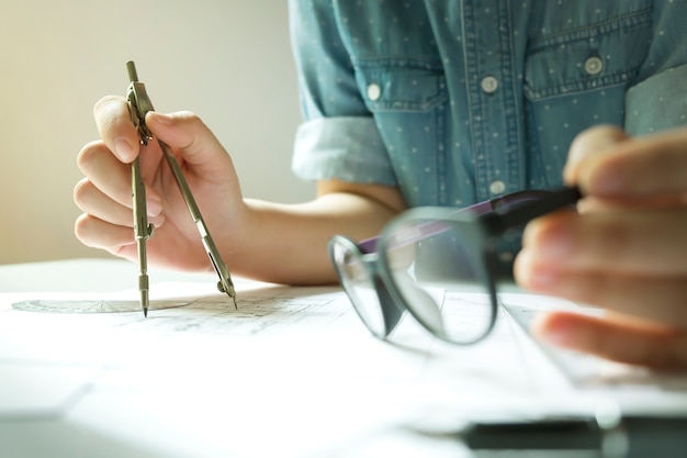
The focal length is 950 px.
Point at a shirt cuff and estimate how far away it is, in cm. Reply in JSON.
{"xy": [341, 152], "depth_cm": 81.5}
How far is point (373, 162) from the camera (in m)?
0.82
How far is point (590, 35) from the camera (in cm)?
72.7
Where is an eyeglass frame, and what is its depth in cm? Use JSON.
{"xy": [484, 235], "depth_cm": 39.6}
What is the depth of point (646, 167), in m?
0.38
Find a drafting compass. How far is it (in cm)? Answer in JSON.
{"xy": [139, 194], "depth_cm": 59.1}
